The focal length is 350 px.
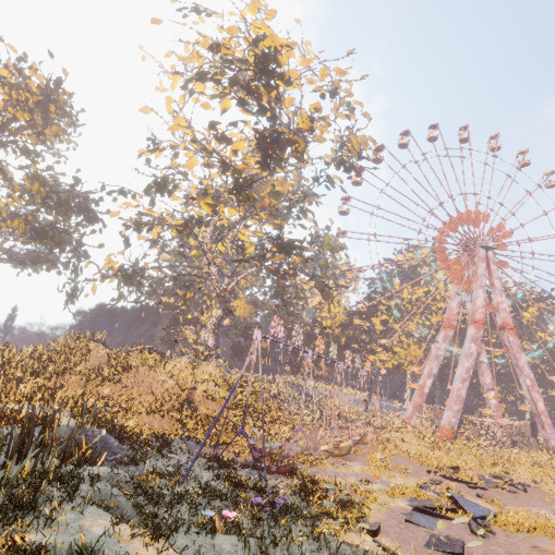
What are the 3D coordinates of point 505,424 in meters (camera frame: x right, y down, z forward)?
(29.06, 18.89, 45.55)

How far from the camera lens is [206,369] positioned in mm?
27822

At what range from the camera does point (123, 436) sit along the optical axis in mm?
16041

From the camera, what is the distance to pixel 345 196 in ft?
168

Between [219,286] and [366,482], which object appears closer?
[366,482]

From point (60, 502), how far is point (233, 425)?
16949 mm

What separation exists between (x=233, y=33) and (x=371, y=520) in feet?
73.4

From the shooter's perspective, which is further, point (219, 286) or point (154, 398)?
point (219, 286)

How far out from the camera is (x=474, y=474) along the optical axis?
72.9 feet

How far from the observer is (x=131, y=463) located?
1376 cm

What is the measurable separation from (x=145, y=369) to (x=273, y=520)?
1885cm

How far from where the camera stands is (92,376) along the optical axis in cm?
2337

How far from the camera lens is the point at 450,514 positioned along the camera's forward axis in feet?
45.0

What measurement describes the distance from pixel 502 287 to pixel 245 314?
39366 millimetres

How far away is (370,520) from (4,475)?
1095 centimetres

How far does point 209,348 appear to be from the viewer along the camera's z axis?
3655 centimetres

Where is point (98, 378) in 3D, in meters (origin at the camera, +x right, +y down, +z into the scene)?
(-12.14, 6.87, 22.97)

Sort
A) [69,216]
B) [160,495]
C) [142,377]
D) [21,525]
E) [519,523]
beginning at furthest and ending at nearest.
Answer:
[69,216]
[142,377]
[519,523]
[160,495]
[21,525]

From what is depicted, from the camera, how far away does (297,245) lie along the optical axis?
27.9 meters

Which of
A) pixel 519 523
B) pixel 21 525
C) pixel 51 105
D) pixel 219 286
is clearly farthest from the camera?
pixel 51 105

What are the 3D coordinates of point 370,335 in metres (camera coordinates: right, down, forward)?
(15.69, 9.93, 60.16)

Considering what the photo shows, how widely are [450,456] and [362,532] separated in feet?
80.8
